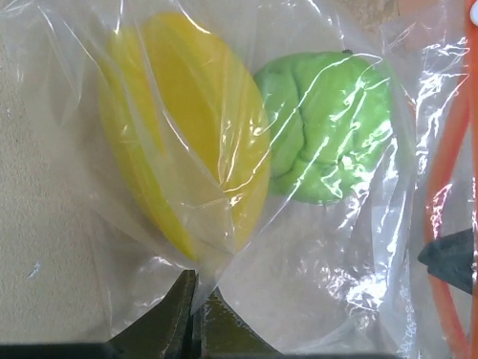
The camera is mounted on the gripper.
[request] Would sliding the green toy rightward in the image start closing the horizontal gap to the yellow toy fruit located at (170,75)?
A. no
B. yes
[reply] A
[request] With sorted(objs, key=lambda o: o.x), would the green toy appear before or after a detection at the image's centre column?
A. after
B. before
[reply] A
